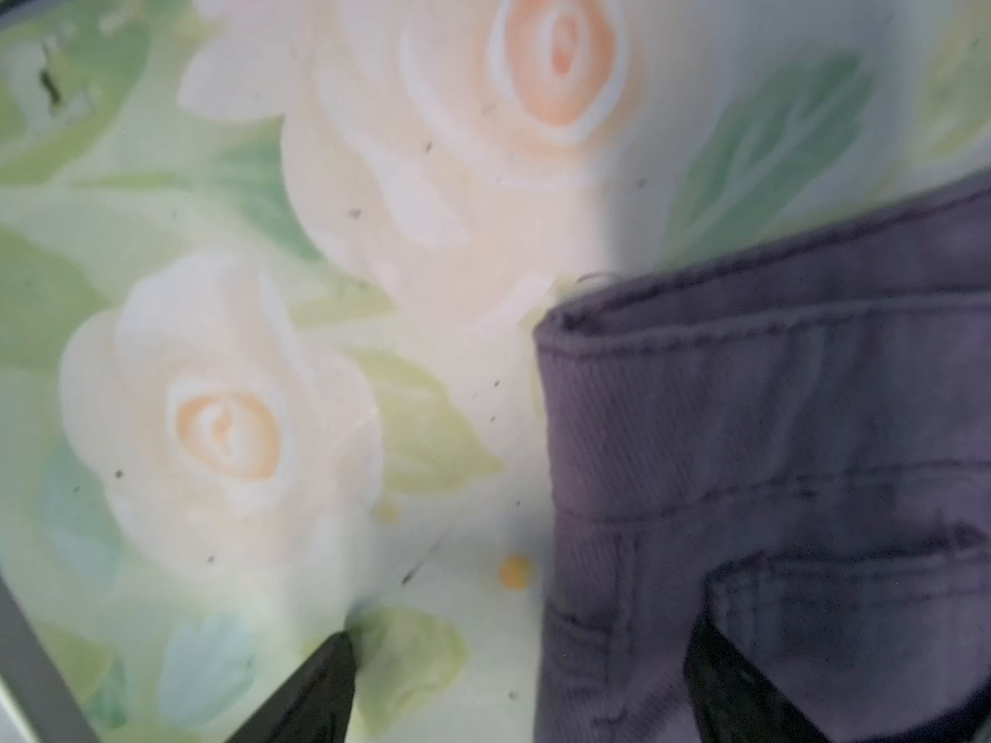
tool tip to the cloth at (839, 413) (centimeters)	8
